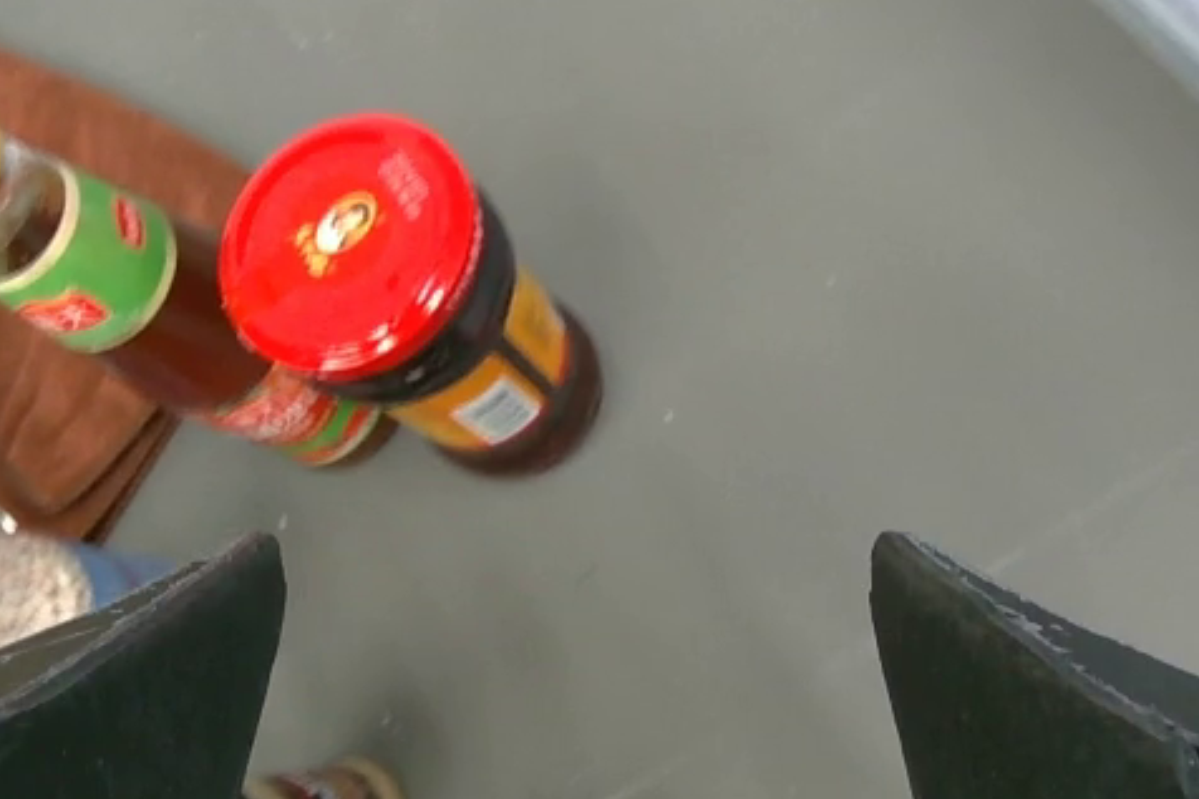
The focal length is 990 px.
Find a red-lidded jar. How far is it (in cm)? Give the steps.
Location: (374, 278)
Endpoints: (365, 402), (480, 192)
Size in the image = √((480 − 365)² + (402 − 192)²) = 239 px
Physical size ≈ 5.8 cm
Depth = focal length × physical size ÷ size in the image = 990 × 5.8 ÷ 239 = 24.0 cm
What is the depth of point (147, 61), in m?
0.447
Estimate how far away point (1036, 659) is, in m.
0.095
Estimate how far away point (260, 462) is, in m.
0.376
